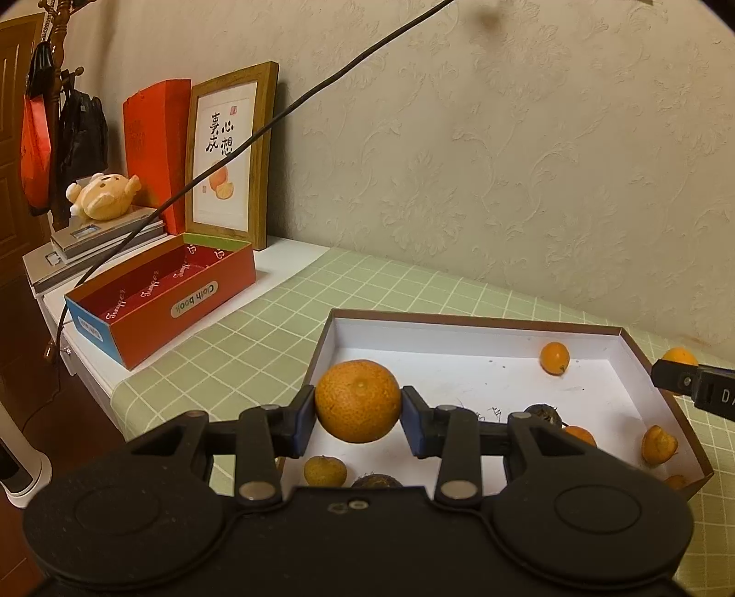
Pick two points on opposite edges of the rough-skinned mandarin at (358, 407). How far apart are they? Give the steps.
Real size ≈ 3.5 cm
Endpoints: (358, 359), (358, 443)
Apparent size = 443 − 359 = 84 px
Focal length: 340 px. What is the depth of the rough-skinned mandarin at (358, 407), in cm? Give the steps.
Depth = focal length × real size / apparent size = 340 × 3.5 / 84 = 14.2 cm
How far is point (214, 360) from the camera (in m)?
0.329
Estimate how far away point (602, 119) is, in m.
0.309
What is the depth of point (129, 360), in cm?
30.2
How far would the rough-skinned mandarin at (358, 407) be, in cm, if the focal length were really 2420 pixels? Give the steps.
Depth = focal length × real size / apparent size = 2420 × 3.5 / 84 = 100.8 cm
